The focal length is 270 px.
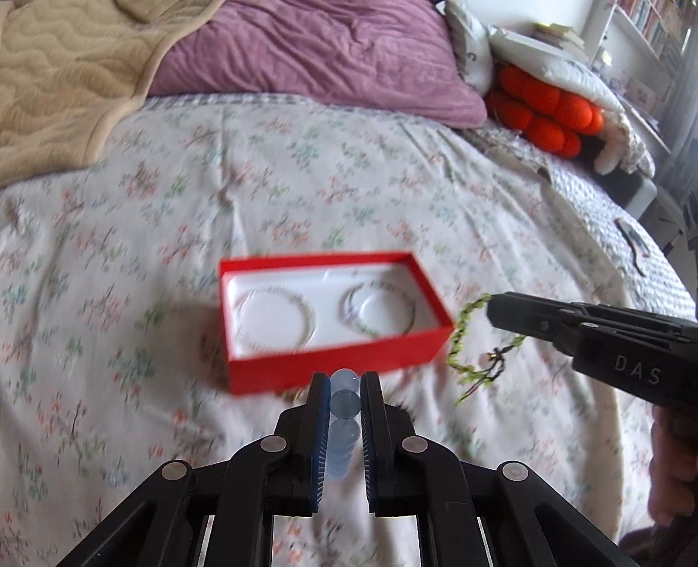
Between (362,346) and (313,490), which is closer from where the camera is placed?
(313,490)

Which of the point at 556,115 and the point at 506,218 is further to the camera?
the point at 556,115

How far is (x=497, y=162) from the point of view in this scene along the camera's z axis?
0.613 meters

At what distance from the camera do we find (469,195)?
0.490 meters

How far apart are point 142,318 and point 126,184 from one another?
0.219 metres

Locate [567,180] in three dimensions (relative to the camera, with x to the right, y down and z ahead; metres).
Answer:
(0.481, -0.249, 0.557)

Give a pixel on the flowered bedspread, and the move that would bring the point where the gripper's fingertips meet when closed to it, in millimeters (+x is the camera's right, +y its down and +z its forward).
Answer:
(175, 218), offset (-197, -119, 186)

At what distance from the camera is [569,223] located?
1.577 ft

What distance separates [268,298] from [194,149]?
0.890 ft

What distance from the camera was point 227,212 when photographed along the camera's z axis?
13.49 inches

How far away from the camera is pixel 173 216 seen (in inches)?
12.59

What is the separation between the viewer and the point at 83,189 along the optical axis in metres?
0.303

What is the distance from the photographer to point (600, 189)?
71.9cm

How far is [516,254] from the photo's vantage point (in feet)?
1.416

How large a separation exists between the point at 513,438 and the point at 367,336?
6.76 inches

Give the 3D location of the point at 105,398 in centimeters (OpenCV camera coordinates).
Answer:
(-19.2, 8.3, 18.7)

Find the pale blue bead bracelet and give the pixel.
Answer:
[345,424]

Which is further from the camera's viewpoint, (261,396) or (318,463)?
(261,396)

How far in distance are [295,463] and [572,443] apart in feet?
1.073
